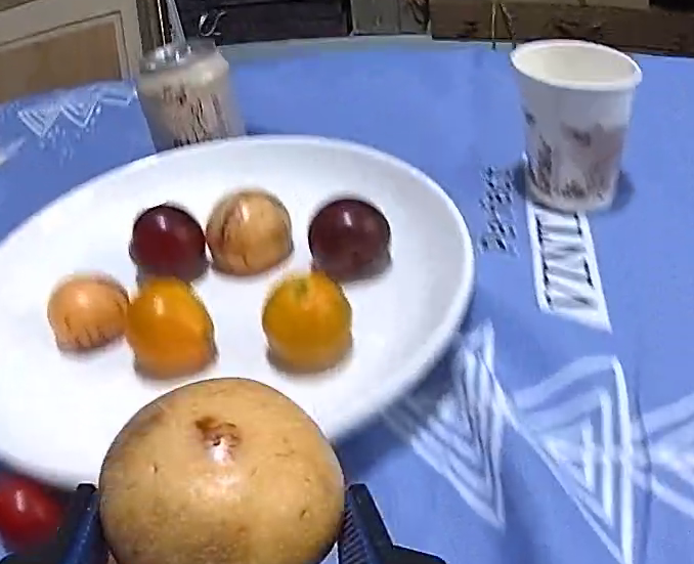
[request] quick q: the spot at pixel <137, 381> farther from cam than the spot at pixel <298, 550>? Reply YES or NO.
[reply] YES.
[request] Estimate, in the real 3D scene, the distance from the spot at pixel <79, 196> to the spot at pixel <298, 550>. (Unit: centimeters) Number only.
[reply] 32
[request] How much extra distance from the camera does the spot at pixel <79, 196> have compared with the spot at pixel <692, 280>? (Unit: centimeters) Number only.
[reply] 7
